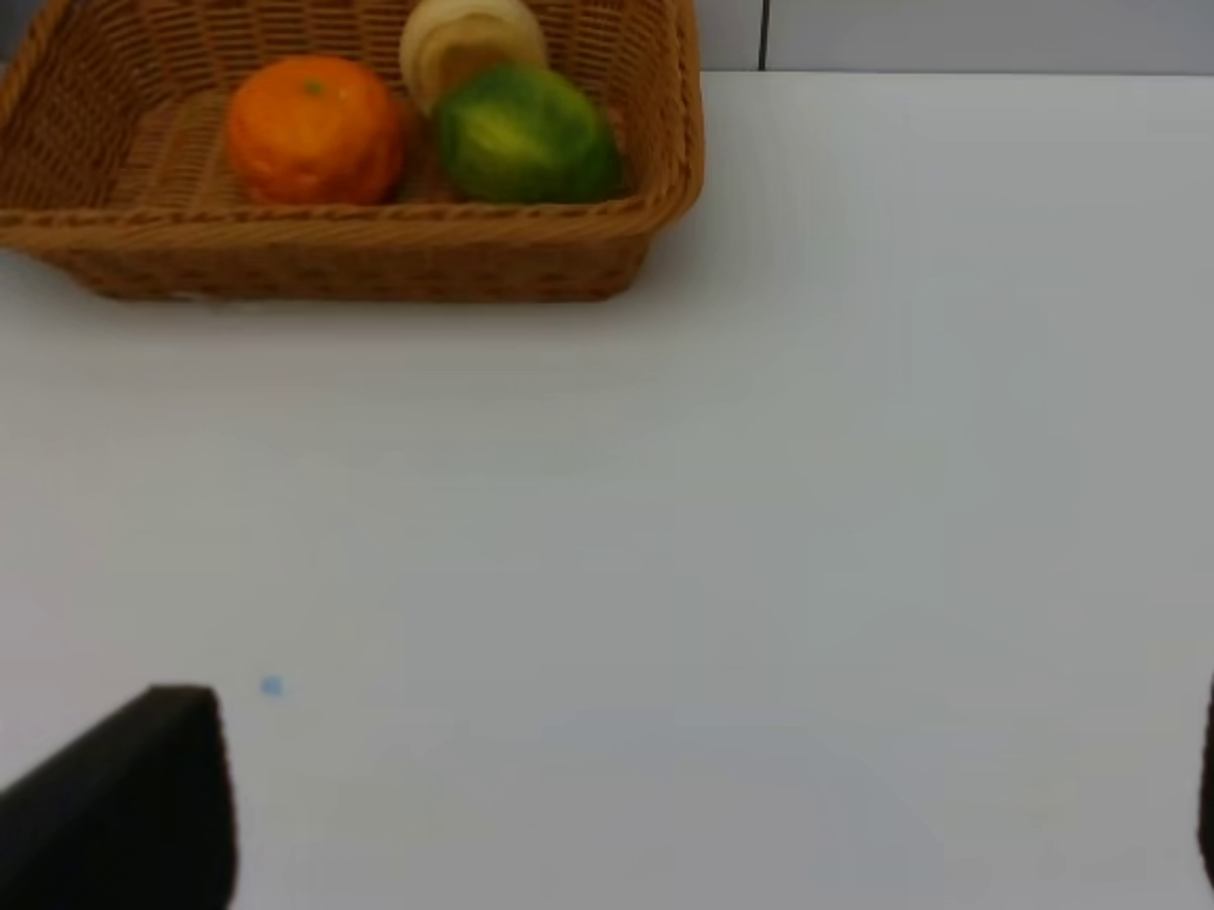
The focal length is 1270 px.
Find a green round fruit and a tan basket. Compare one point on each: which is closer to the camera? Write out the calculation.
Green round fruit: at (521, 140), depth ≈ 51.2 cm
Tan basket: at (119, 192), depth ≈ 57.3 cm
Comparison: 51.2 < 57.3
Closer to the camera: green round fruit
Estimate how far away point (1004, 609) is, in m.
0.443
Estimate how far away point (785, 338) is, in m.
0.532
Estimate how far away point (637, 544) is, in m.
0.460
